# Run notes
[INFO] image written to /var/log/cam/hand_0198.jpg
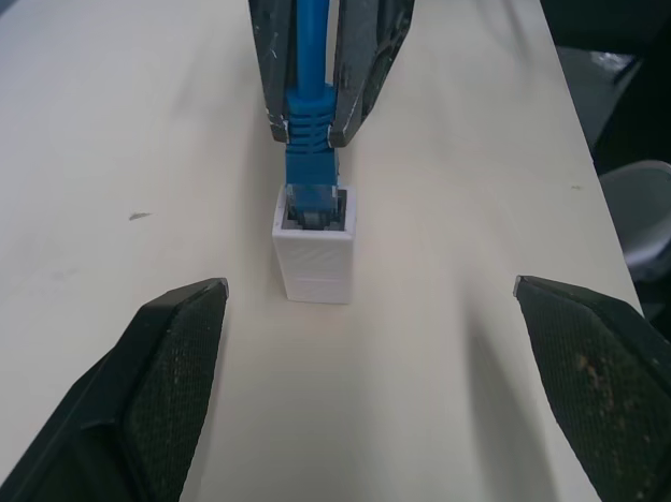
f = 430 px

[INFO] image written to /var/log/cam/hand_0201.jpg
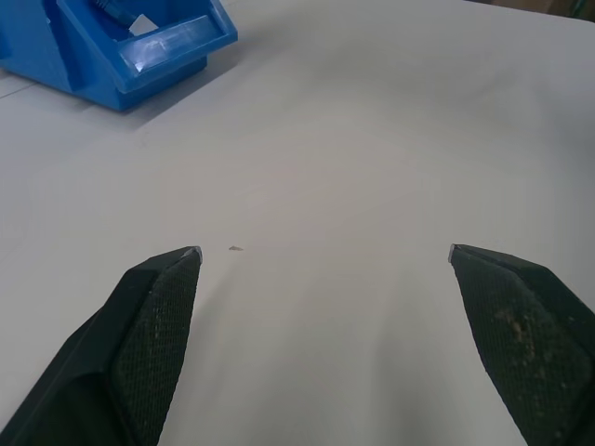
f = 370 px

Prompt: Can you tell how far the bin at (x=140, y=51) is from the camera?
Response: about 222 millimeters

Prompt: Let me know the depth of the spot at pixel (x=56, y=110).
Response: about 251 millimeters

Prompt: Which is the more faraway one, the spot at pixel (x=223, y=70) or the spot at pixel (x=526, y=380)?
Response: the spot at pixel (x=223, y=70)

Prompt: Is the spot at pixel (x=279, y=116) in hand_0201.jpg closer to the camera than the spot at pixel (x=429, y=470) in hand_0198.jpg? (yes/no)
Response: no

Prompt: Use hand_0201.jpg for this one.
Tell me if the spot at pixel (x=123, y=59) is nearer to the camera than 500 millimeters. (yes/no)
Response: yes

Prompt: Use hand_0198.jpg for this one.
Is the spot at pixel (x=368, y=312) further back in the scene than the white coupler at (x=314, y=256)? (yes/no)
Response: yes

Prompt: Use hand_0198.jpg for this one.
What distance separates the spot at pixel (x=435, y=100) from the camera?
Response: about 191 millimeters

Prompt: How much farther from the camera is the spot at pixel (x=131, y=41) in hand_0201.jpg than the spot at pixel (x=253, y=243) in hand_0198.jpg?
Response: 78 millimeters

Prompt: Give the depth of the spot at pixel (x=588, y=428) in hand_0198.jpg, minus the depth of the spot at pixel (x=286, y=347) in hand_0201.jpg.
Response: -67 millimeters

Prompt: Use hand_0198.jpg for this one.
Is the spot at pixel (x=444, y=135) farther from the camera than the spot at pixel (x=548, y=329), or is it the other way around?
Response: the spot at pixel (x=444, y=135)

